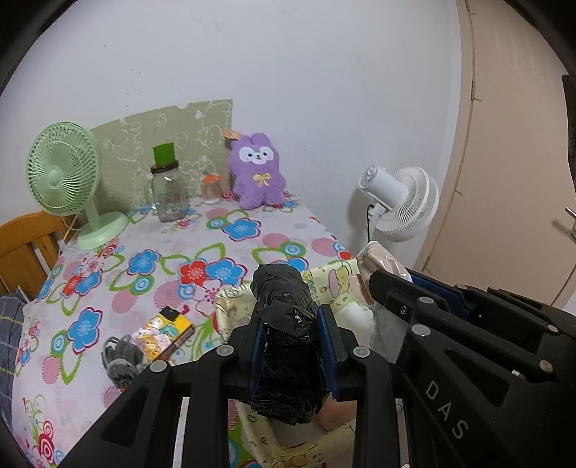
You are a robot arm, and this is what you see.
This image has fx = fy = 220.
For this image, is point (x=324, y=244) less than 80 centimeters away from the camera? Write 1 for yes and 0 for no. Answer: 1
Could you figure out which of point (x=475, y=223) and point (x=342, y=372) is farther away? Answer: point (x=475, y=223)
distance from camera to point (x=245, y=261) (centimetres)? Answer: 38.2
If I'm looking through this camera, how far away is point (x=404, y=119) (centimetres)? Answer: 69.5
How far into the scene is point (x=346, y=265), counting from the camera (centimetres)? Answer: 23.3
Distance from point (x=342, y=372) to point (x=324, y=244) (centimetres)? Answer: 37.2
Guess how far point (x=249, y=257) is from the lens. Use centimetres. Answer: 39.1
